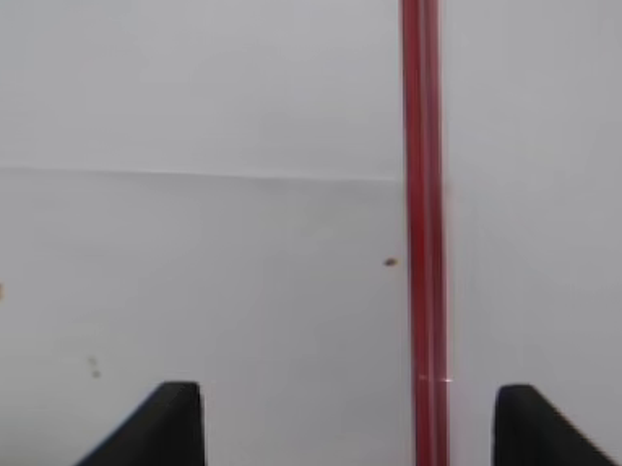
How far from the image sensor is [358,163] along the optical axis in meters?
0.225

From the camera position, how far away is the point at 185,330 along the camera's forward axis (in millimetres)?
235

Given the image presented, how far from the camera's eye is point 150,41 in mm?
224

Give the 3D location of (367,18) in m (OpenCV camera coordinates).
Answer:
(0.016, -0.060, 0.219)

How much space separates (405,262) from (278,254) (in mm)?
37

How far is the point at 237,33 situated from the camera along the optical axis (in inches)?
8.73

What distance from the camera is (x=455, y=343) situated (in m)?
0.231

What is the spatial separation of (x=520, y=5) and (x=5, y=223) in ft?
0.518

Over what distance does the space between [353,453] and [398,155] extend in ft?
0.296

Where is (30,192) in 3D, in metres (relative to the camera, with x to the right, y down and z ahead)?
(-0.080, -0.012, 0.232)

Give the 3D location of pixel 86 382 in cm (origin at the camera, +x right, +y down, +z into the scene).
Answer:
(-6.6, 4.4, 23.9)

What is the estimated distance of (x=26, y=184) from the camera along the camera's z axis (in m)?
0.231

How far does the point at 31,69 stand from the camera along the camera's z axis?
0.226 m

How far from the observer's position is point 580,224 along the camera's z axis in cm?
22.4

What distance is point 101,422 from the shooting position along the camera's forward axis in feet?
0.790

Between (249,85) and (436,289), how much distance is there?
0.079 metres

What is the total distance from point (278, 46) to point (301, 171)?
35 millimetres

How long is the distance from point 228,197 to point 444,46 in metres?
0.074
